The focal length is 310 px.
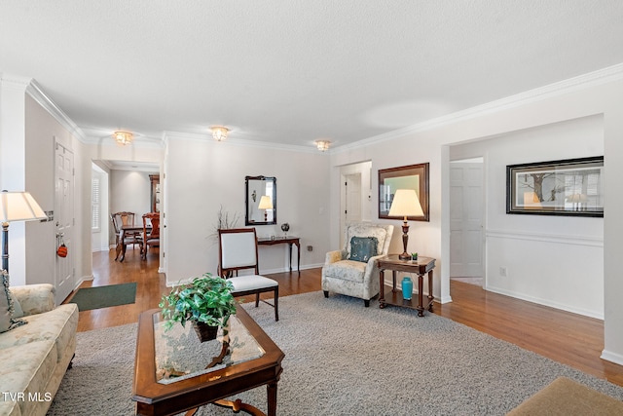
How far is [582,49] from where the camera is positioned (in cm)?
215

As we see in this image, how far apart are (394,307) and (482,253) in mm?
1945

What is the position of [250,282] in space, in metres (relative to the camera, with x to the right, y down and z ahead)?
(-0.65, 0.79, 3.28)

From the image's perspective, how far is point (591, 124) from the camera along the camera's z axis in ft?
11.2

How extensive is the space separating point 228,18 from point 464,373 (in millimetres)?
2877

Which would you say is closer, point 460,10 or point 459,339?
point 460,10

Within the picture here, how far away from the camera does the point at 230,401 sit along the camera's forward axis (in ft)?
6.17

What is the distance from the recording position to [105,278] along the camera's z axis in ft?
17.1

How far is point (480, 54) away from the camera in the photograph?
222 cm

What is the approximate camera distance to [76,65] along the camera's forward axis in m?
2.45

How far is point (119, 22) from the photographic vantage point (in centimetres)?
186

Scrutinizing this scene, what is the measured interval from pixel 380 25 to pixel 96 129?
4.41m

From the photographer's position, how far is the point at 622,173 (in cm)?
240

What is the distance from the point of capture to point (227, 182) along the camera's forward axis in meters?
5.11

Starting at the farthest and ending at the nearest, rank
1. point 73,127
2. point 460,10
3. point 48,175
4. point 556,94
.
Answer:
point 73,127 → point 48,175 → point 556,94 → point 460,10

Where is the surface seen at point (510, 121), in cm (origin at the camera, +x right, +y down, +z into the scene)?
(204, -89, 313)

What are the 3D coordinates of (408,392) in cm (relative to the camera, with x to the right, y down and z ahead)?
(64, 123, 204)

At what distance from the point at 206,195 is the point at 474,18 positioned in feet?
13.8

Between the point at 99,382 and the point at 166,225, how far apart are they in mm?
2876

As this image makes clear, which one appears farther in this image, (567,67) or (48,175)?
(48,175)

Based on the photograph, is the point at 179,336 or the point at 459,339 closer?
the point at 179,336

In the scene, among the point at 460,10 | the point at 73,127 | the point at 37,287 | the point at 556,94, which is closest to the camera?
the point at 460,10

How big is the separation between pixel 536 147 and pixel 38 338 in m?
5.21
